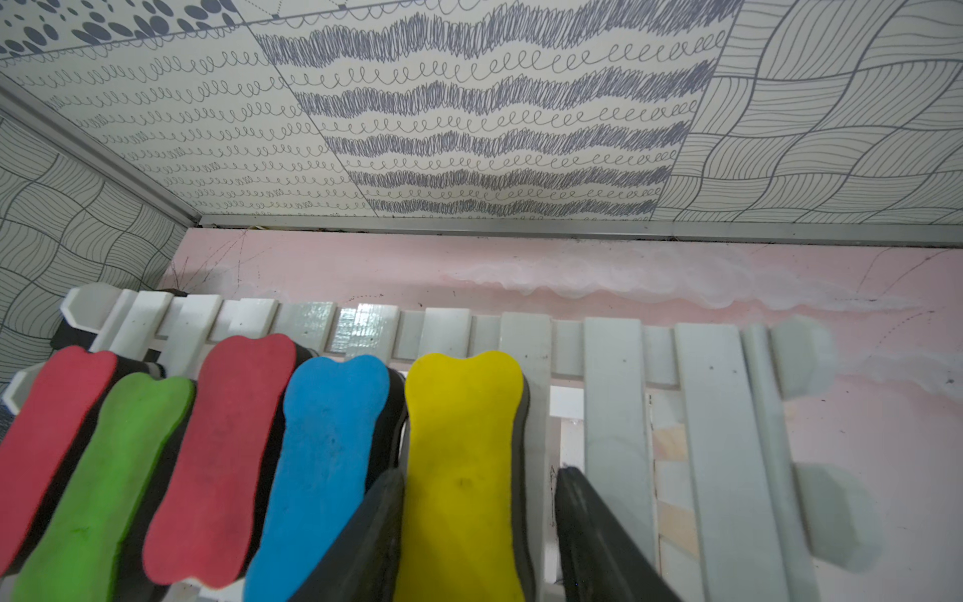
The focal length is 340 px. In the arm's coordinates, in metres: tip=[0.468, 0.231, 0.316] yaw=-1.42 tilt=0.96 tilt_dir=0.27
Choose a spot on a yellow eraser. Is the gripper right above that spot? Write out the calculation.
Yellow eraser: pixel (463, 444)
Going straight down, the gripper lands at: (478, 487)
Offset right in the picture: about -0.004 m
Offset up in the picture: about 0.010 m
Picture right, in the arm's axes = (cos(yaw), sin(yaw)) = (cos(-1.42), sin(-1.42)) = (0.150, -0.989)
Picture up, in the arm's axes = (-sin(yaw), cos(yaw)) = (0.989, 0.150)
Move = offset right * picture right + offset up * picture up = -0.004 * (0.150, -0.989) + 0.010 * (0.989, 0.150) = (0.009, 0.005) m
Target = tip + move = (0.468, 0.231) + (0.009, 0.005) = (0.477, 0.236) m
Length of the move = sqrt(0.009^2 + 0.005^2) = 0.010 m
Lined up (within 0.02 m)? 0.010 < 0.02, so yes
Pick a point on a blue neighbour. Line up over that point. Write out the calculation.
Blue neighbour: pixel (323, 458)
Going straight down, the gripper lands at: (478, 487)
Offset right in the picture: about -0.047 m
Offset up in the picture: about 0.007 m
Picture right, in the arm's axes = (cos(yaw), sin(yaw)) = (cos(-1.42), sin(-1.42)) = (0.150, -0.989)
Picture up, in the arm's axes = (-sin(yaw), cos(yaw)) = (0.989, 0.150)
Move = offset right * picture right + offset up * picture up = -0.047 * (0.150, -0.989) + 0.007 * (0.989, 0.150) = (0.000, 0.048) m
Target = tip + move = (0.468, 0.231) + (0.000, 0.048) = (0.468, 0.279) m
Length of the move = sqrt(0.000^2 + 0.048^2) = 0.048 m
Already lined up (within 0.02 m)? 0.048 >= 0.02, so no
